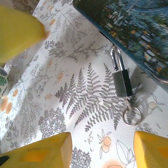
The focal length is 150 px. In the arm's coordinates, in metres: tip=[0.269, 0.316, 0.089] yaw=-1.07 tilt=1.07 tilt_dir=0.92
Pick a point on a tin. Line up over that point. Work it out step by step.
Tin: at (160, 41)
Spot straight below the gripper: (146, 146)
Gap right in the image ≈ 0.047 m
Gap up in the image ≈ 0.053 m
Image right, in the arm's axes = (cos(yaw), sin(yaw)) = (cos(-1.07), sin(-1.07)) = (0.480, -0.877)
Image up, in the arm's axes = (-sin(yaw), cos(yaw)) = (0.877, 0.480)
Move = gap right × image right + gap up × image up = 0.047 × (0.480, -0.877) + 0.053 × (0.877, 0.480) = (0.069, -0.016) m
Target = tip + move = (0.269, 0.316) + (0.069, -0.016) = (0.338, 0.300) m
Distance to move = √(0.069² + (-0.016)²) = 0.071 m
Lined up to begin with (within 0.02 m)? 0.071 ≥ 0.02, so no
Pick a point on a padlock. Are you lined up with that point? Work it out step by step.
Padlock: at (121, 82)
Spot straight below the gripper: (146, 146)
Gap right in the image ≈ -0.006 m
Gap up in the image ≈ 0.060 m
Image right, in the arm's axes = (cos(yaw), sin(yaw)) = (cos(-1.07), sin(-1.07)) = (0.480, -0.877)
Image up, in the arm's axes = (-sin(yaw), cos(yaw)) = (0.877, 0.480)
Move = gap right × image right + gap up × image up = -0.006 × (0.480, -0.877) + 0.060 × (0.877, 0.480) = (0.050, 0.034) m
Target = tip + move = (0.269, 0.316) + (0.050, 0.034) = (0.319, 0.350) m
Distance to move = √(0.050² + 0.034²) = 0.060 m
Lined up (within 0.02 m)? 0.060 ≥ 0.02, so no
